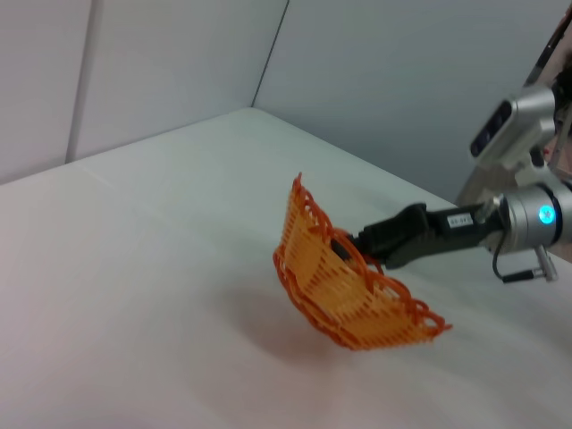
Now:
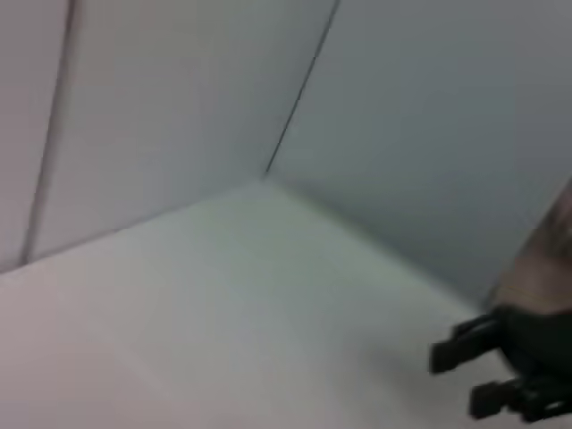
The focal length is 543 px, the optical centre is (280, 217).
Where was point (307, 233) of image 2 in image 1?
[291, 166]
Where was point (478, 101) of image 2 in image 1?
[425, 56]
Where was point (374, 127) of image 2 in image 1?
[340, 84]
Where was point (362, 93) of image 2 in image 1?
[329, 55]
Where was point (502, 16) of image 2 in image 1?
out of view
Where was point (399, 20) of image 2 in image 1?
out of view
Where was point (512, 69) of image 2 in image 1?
[451, 28]
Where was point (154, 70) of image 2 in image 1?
[168, 16]
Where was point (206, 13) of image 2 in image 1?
out of view
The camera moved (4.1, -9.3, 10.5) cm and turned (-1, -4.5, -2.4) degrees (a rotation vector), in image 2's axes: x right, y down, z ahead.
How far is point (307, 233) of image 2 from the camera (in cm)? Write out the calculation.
Same point in image 1: (291, 166)
Lens distortion: small
Corrected for the turn = (291, 166) rotated by (1, 4.5, 2.4) degrees = (336, 158)
Disparity in y = 158 - 233 = -75 px
Pixels from centre = 158 - 217 = -59 px
Depth = (focal length * move down - pixels from centre * move ahead) / disparity = (543 * (-9.3) - (-59) * 10.5) / (-75) = (-5049.9 - (-619.5)) / (-75) = -4430.4 / (-75) = 59.1 cm
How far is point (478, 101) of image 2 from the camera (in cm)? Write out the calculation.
Same point in image 1: (425, 56)
Lens distortion: small
Corrected for the turn = (425, 56) rotated by (1, 4.5, 2.4) degrees = (480, 49)
Disparity in y = 49 - 101 = -52 px
Pixels from centre = 49 - 217 = -168 px
Depth = (focal length * move down - pixels from centre * move ahead) / disparity = (543 * (-9.3) - (-168) * 10.5) / (-52) = (-5049.9 - (-1764)) / (-52) = -3285.9 / (-52) = 63.2 cm
